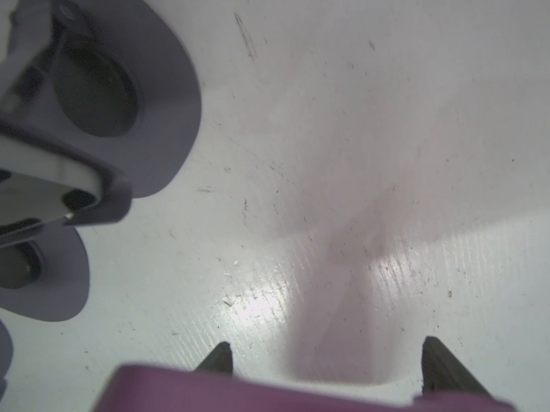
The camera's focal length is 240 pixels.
Prompt: Let me know whether the surface at [101, 314] is farther from the camera than 40 cm. True or false?
Response: false

Prompt: 24 cm — is the surface at [361, 358] closer than that to the camera? True or false?
Response: true

Prompt: How far is the surface at [272, 125] from me, looking through this camera? Reply in plain English.
Response: Maybe 11.3 cm.

Prompt: Which has the larger depth value, the surface at [299, 136] or the surface at [94, 235]? Reply in plain English.
Response: the surface at [94, 235]

